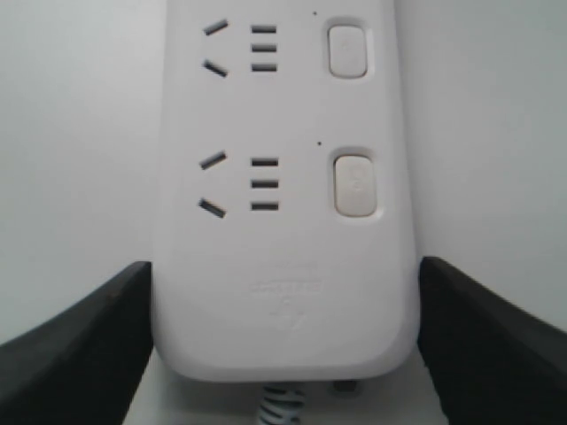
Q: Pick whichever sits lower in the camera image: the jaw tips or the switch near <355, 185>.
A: The jaw tips.
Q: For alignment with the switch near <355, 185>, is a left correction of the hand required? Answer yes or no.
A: No.
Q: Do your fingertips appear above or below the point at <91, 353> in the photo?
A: Above.
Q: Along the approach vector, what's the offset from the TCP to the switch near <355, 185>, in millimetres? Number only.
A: 6
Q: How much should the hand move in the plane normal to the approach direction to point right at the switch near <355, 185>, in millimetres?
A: right: 18; up: 34
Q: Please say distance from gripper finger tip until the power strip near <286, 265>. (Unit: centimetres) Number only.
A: 1.9
